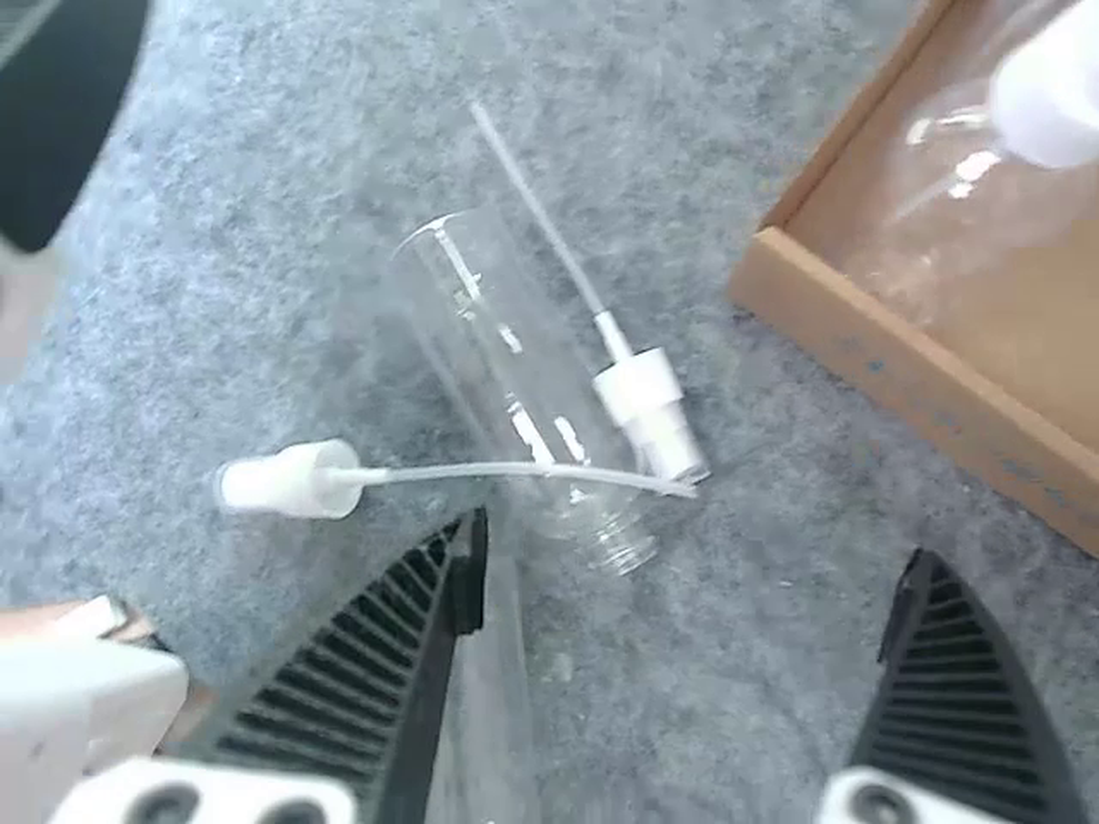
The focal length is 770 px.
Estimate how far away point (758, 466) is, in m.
0.24
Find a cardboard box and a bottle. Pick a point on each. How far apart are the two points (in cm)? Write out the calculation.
Cardboard box: pixel (1020, 333), depth ≈ 23.4 cm
Bottle: pixel (993, 170), depth ≈ 24.2 cm
Difference across the image ≈ 5.2 cm
Depth difference = 24.2 - 23.4 = 0.8 cm
Total distance = √(difference across the image² + depth difference²) = √(5.2² + 0.8²) = 5.3 cm
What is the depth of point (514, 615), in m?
0.24
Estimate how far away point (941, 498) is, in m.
0.23
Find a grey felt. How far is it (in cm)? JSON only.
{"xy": [292, 133], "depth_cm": 27.4}
